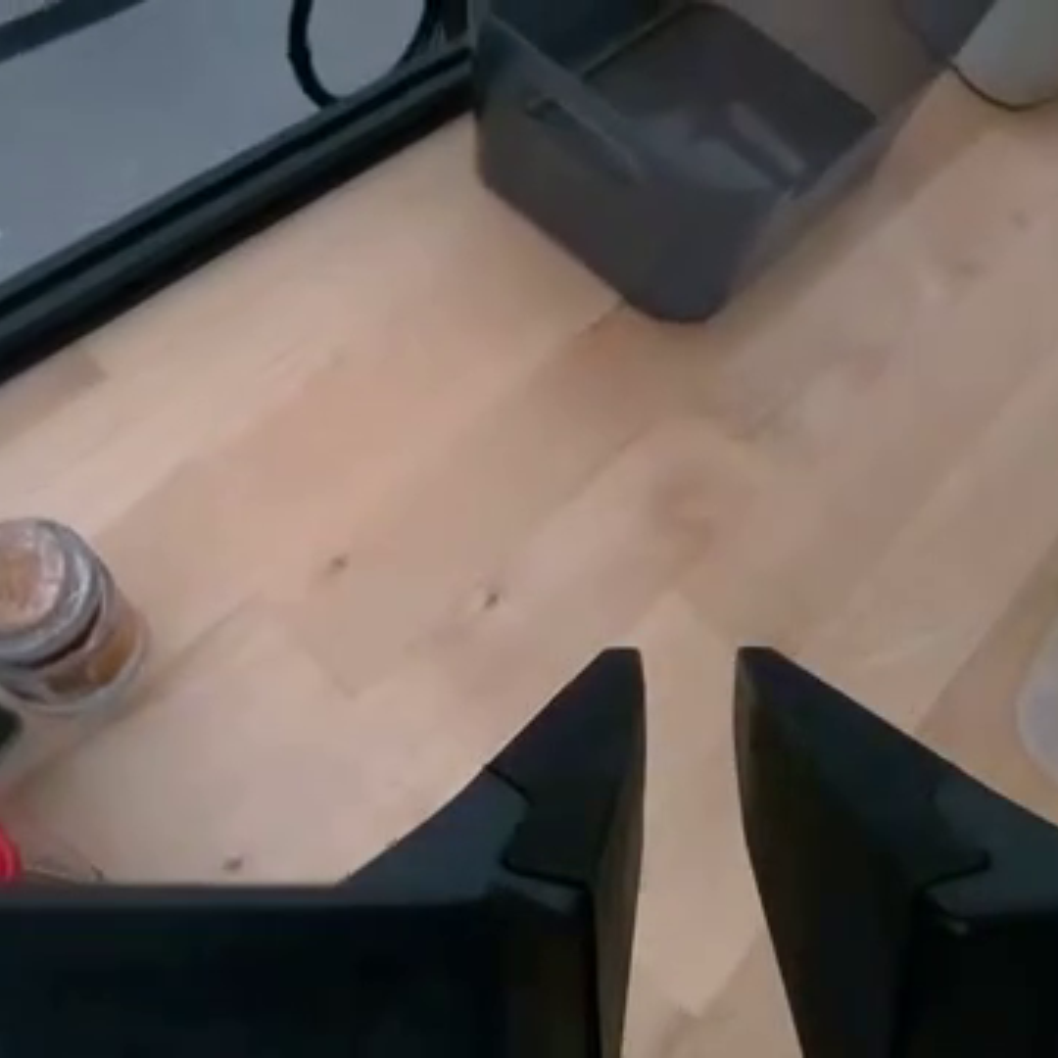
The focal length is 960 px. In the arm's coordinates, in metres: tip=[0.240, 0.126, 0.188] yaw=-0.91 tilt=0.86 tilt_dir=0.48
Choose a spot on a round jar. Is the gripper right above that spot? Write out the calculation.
Round jar: at (33, 615)
Where the gripper would land: (493, 915)
Offset right in the image ≈ -0.123 m
Offset up in the image ≈ 0.059 m
Image right, in the arm's axes = (cos(yaw), sin(yaw)) = (cos(-0.91), sin(-0.91)) = (0.614, -0.790)
Image up, in the arm's axes = (-sin(yaw), cos(yaw)) = (0.790, 0.614)
Move = offset right × image right + offset up × image up = -0.123 × (0.614, -0.790) + 0.059 × (0.790, 0.614) = (-0.029, 0.133) m
New position = tip + move = (0.240, 0.126) + (-0.029, 0.133) = (0.211, 0.259) m
Distance to move = √((-0.029)² + 0.133²) = 0.136 m
Lined up (within 0.02 m)? 0.136 ≥ 0.02, so no
